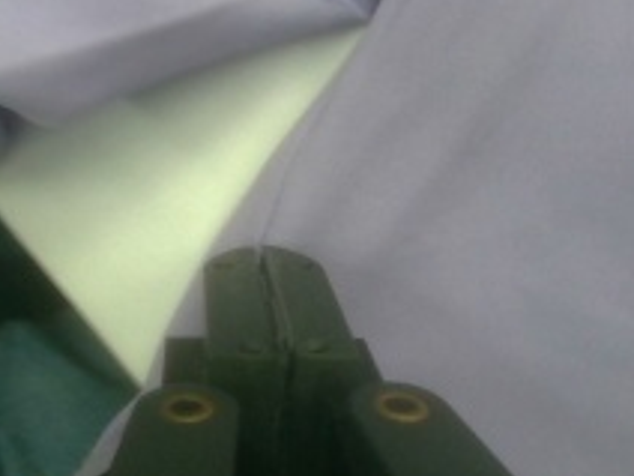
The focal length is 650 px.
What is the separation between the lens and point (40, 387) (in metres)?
0.217

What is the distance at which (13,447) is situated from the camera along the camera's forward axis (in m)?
0.198

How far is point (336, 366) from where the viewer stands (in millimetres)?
78

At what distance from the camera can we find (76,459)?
19.7 centimetres

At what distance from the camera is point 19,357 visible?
22.8 cm

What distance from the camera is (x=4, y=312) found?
9.92 inches

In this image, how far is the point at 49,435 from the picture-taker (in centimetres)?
20.2

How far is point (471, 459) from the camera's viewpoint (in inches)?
2.55
